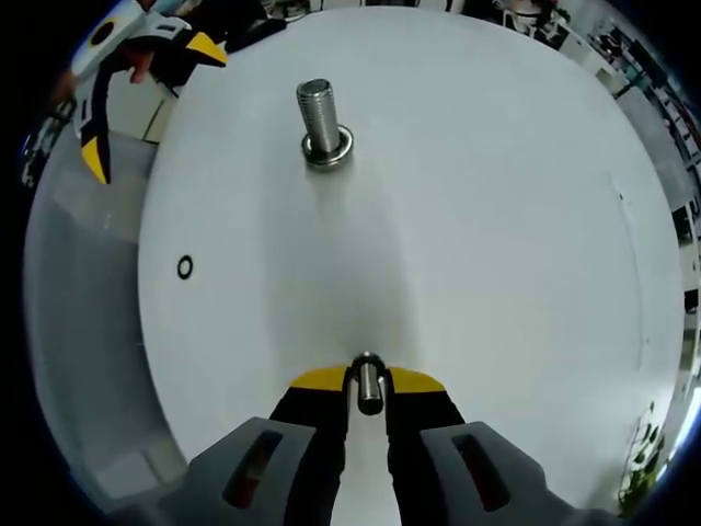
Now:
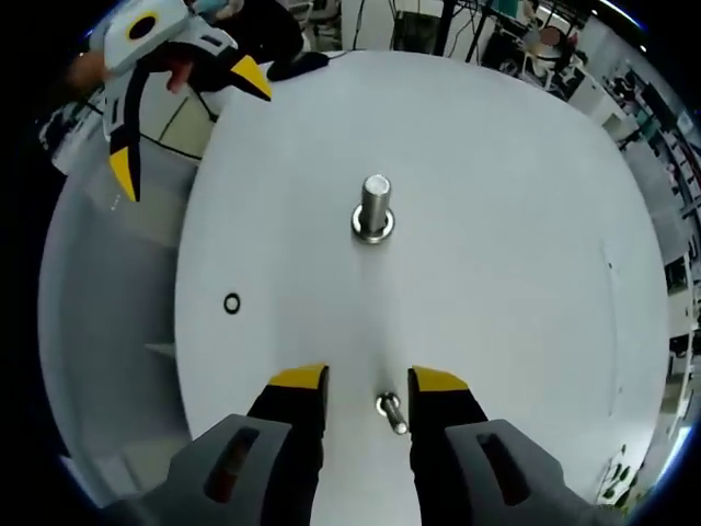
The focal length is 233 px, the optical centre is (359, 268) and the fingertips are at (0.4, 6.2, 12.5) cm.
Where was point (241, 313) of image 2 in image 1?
[194, 275]
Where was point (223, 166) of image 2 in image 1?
[182, 136]
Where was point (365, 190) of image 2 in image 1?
[300, 95]
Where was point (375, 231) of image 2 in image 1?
[329, 152]
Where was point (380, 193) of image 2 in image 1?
[318, 94]
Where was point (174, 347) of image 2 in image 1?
[142, 335]
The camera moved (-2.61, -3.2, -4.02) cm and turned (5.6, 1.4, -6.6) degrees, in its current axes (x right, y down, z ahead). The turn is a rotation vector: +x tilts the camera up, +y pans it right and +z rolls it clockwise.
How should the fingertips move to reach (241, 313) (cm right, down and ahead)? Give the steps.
Same point in image 1: (194, 275)
Lens distortion: too large to triangulate
Depth by eye ≈ 18.1 cm
Right of the camera ≈ -10.2 cm
Down from the camera ≈ 3.9 cm
Offset = (right, down, depth) − fingertips = (-10.2, 3.9, 18.1) − (0.4, 6.2, 12.5) = (-10.6, -2.3, 5.6) cm
Between the fingers? no
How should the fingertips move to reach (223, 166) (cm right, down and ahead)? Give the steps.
Same point in image 1: (182, 136)
Lens distortion: too large to triangulate
Depth by eye ≈ 22.4 cm
Right of the camera ≈ -16.1 cm
Down from the camera ≈ -12.2 cm
Offset = (right, down, depth) − fingertips = (-16.1, -12.2, 22.4) − (0.4, 6.2, 12.5) = (-16.5, -18.4, 9.9) cm
Between the fingers? no
